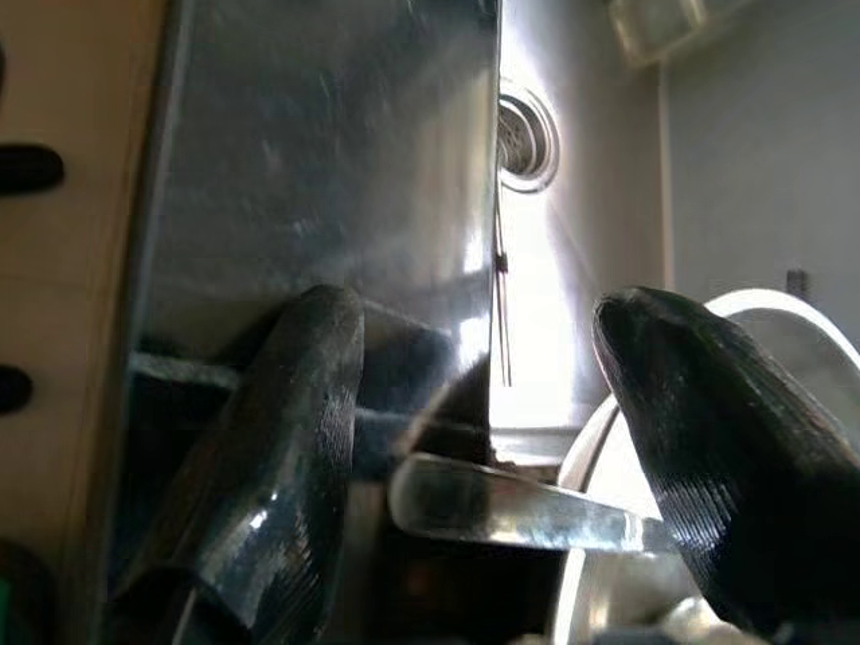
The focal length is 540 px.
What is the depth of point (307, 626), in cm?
6.5
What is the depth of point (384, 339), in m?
0.114
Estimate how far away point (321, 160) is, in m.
0.108
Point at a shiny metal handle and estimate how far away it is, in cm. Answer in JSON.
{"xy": [511, 505], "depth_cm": 10.1}
